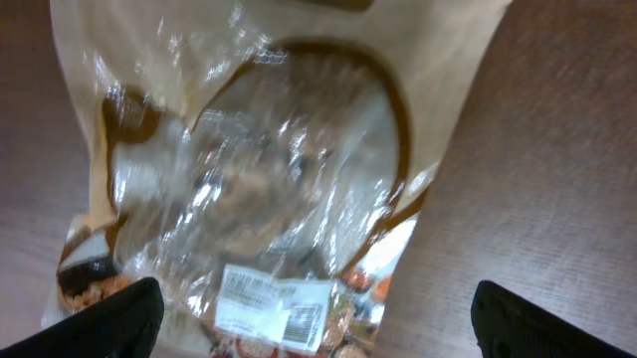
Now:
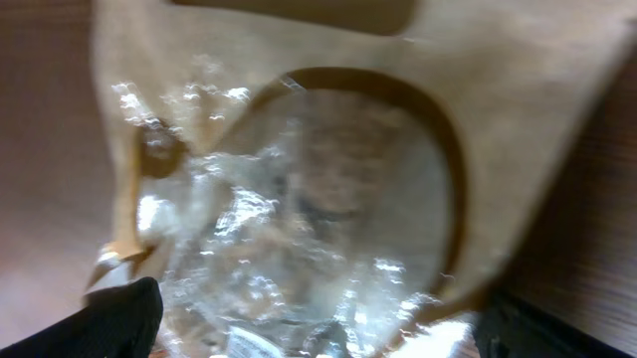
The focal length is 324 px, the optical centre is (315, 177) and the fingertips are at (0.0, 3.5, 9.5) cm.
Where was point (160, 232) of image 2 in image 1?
[137, 196]
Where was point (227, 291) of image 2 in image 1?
[218, 239]
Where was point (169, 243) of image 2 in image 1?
[148, 206]
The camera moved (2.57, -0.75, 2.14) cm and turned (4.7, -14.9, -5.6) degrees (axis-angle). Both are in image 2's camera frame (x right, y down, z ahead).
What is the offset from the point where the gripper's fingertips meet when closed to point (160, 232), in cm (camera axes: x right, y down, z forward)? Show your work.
Same point in image 1: (137, 196)
Lens distortion: small
Without the rotation = (137, 196) rotated by (-4.7, 14.9, 5.6) degrees = (232, 208)
Parallax in x = 232 - 160 = 72 px
Pixels from centre = 232 - 315 = -83 px
Depth = (focal length * move right - pixels from centre * move ahead) / parallax = (324 * 2.57 - (-83) * 2.14) / 72 = (832.68 - (-177.62)) / 72 = 1010.3 / 72 = 14.0 cm
Right of the camera = (x - centre x) * depth / focal length = (160 - 315) * 14.0 / 324 = -6.7 cm
Down from the camera = (y - centre y) * depth / focal length = (232 - 177) * 14.0 / 324 = 2.4 cm
From the fingertips = (right, down, depth) - fingertips = (-6.7, 2.4, 14.0) - (0.0, 3.5, 9.5) = (-6.7, -1.1, 4.5) cm
Between the fingers? no
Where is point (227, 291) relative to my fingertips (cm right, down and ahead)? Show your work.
Same point in image 1: (218, 239)
Lens distortion: small
Without the rotation = (218, 239) rotated by (-4.7, 14.9, 5.6) degrees = (297, 258)
Parallax in x = 297 - 227 = 70 px
Pixels from centre = 297 - 315 = -18 px
Depth = (focal length * move right - pixels from centre * move ahead) / parallax = (324 * 2.57 - (-18) * 2.14) / 70 = (832.68 - (-38.52)) / 70 = 871.2 / 70 = 12.4 cm
Right of the camera = (x - centre x) * depth / focal length = (227 - 315) * 12.4 / 324 = -3.4 cm
Down from the camera = (y - centre y) * depth / focal length = (291 - 177) * 12.4 / 324 = 4.4 cm
From the fingertips = (right, down, depth) - fingertips = (-3.4, 4.4, 12.4) - (0.0, 3.5, 9.5) = (-3.4, 0.9, 2.9) cm
Between the fingers? no
